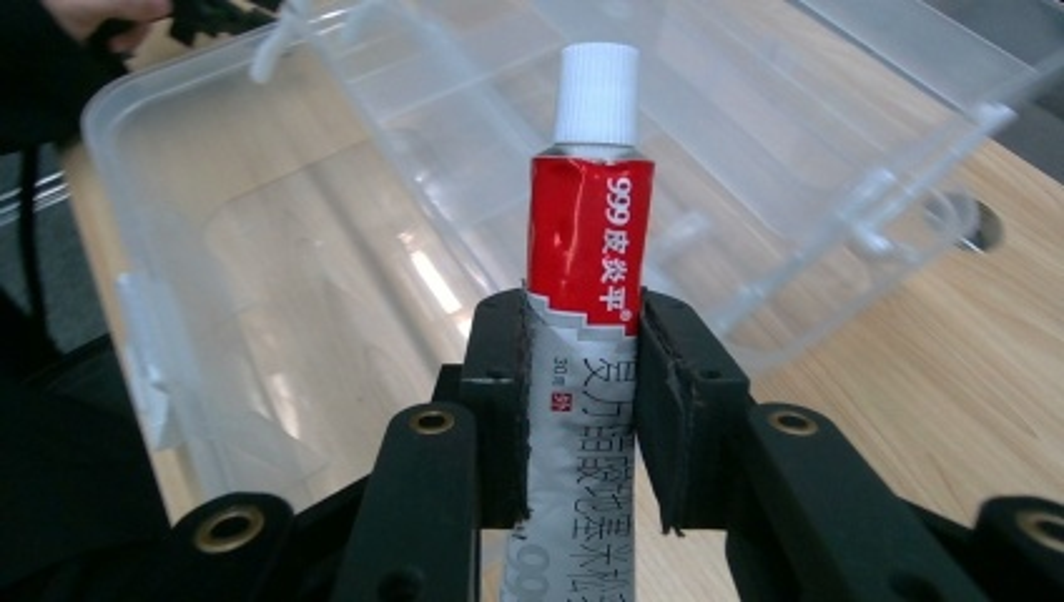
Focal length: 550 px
From the look of it, the white cap located at <598, 89> is 94 millimeters from the camera.
Edge to edge, the white cap located at <598, 89> spans 14 millimeters.
The tube located at <585, 327> lies at roughly 94 millimeters from the camera.
